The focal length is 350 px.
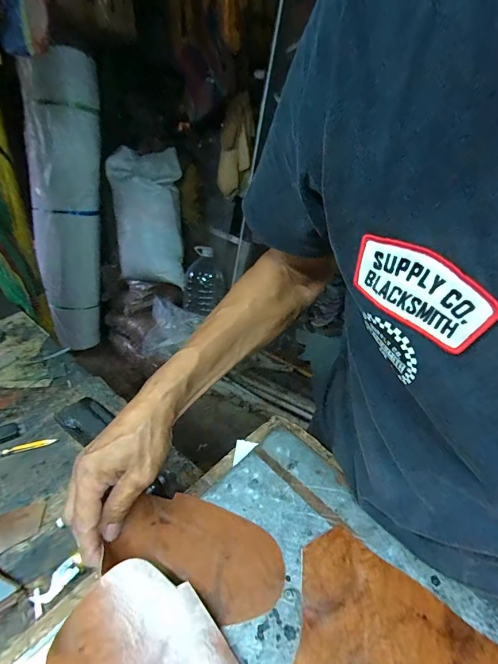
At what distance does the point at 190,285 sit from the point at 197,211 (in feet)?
1.478

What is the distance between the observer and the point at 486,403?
0.203m

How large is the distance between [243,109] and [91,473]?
151.0cm

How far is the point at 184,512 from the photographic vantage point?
345 mm

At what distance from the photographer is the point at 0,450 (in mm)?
425

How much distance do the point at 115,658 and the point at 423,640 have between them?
0.235 m

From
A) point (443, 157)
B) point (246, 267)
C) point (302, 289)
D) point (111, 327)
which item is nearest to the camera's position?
point (443, 157)

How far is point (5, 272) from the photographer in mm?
694

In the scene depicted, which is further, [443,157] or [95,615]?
[95,615]

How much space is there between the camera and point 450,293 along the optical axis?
186mm

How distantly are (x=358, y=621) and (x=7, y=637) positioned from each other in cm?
29.0

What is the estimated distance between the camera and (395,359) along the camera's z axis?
23.3cm

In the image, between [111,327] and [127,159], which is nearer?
[127,159]

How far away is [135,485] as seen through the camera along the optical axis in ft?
0.979

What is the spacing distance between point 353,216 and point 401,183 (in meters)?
0.032

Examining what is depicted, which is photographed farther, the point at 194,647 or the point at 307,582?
the point at 307,582

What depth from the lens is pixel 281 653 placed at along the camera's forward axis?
270mm

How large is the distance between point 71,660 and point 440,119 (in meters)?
0.399

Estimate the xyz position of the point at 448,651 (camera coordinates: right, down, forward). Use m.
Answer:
(0.157, 0.251, 0.275)

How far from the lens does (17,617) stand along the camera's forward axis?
0.301 m

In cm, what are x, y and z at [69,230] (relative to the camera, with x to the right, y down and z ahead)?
(-86.2, -48.7, 167.9)

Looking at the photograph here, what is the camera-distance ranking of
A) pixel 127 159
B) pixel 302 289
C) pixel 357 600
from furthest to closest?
pixel 127 159 → pixel 302 289 → pixel 357 600

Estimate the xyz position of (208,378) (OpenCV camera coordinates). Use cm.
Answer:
(-4.2, 4.8, 36.1)
